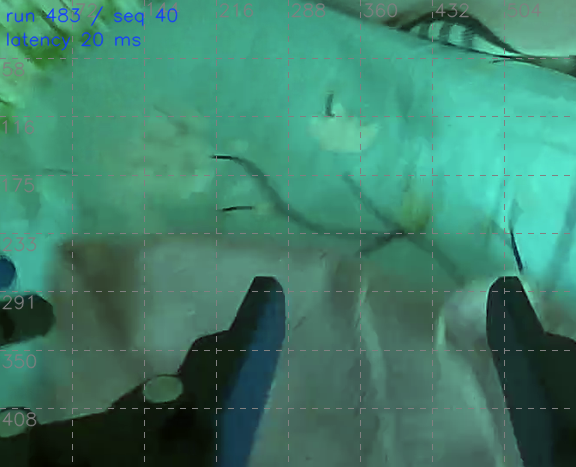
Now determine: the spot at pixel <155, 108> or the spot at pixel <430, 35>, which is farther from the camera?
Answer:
spot at pixel <155, 108>
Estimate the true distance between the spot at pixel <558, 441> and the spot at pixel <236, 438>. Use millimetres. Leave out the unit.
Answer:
48
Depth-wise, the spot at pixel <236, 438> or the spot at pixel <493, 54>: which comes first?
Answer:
spot at pixel <236, 438>
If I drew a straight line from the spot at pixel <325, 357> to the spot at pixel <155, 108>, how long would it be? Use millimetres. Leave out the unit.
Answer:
158
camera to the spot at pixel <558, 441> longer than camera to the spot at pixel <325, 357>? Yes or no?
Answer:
no
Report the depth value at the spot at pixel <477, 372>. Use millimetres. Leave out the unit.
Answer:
136
